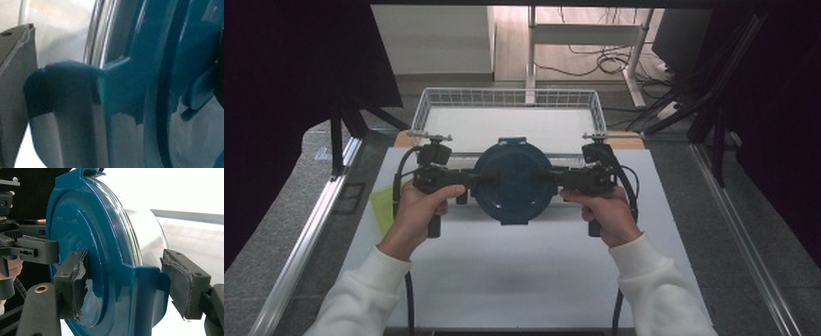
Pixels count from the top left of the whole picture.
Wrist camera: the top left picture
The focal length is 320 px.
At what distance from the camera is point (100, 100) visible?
0.076 meters

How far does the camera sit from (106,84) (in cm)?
7.5

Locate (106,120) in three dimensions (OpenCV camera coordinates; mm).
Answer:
(-1, 9, 78)

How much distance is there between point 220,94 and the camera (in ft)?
0.377

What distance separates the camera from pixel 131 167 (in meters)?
0.091

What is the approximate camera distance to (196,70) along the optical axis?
103 mm

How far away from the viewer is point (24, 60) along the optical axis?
9.3 centimetres

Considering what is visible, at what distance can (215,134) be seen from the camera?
0.150m

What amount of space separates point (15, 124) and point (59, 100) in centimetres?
1.4

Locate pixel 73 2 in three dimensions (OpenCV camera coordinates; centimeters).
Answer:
(-1.3, -2.8, 10.5)

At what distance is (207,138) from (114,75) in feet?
0.268

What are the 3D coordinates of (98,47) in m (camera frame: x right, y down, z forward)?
(-0.004, -0.010, 0.084)

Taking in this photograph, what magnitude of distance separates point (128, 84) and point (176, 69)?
2.0 centimetres

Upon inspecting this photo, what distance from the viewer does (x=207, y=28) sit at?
10.0 centimetres

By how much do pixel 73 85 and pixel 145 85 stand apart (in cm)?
2.0

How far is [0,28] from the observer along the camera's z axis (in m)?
0.343
